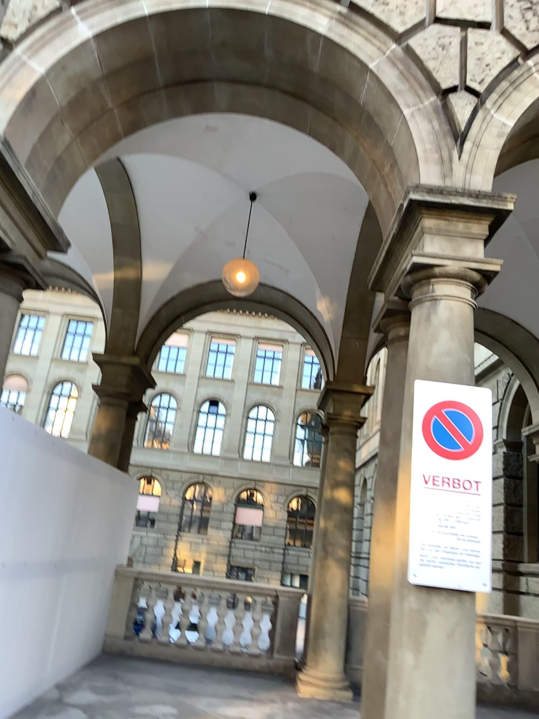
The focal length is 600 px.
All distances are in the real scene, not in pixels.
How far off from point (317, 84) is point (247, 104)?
0.71 meters

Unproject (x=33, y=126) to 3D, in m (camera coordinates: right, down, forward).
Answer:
(-1.54, -1.48, 3.91)

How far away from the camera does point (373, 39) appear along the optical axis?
383cm

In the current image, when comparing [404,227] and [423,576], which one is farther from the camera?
[404,227]

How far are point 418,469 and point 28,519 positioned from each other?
2.98 metres

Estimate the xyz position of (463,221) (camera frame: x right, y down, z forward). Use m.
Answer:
(1.13, -0.75, 3.46)

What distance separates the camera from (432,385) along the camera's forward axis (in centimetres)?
316

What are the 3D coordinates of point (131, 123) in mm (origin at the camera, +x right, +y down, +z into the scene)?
(-1109, -1853, 4848)

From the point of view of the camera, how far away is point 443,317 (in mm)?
3307

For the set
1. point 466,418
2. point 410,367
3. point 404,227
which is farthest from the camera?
point 404,227

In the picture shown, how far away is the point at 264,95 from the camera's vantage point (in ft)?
15.5

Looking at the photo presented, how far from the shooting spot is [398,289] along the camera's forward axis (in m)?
3.88

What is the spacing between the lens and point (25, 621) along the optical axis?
4.40 metres

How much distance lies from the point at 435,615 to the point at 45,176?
12.6 ft

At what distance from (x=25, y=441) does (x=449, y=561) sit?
3.00 m

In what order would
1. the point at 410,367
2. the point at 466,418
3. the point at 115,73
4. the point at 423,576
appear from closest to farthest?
1. the point at 423,576
2. the point at 466,418
3. the point at 410,367
4. the point at 115,73

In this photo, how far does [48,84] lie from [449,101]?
2574 millimetres

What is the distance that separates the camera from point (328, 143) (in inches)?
189

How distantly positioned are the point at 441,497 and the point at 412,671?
0.81m

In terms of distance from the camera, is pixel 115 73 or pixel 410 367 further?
pixel 115 73

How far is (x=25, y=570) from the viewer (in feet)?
14.4

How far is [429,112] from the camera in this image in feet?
12.1

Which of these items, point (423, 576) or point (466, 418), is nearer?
point (423, 576)
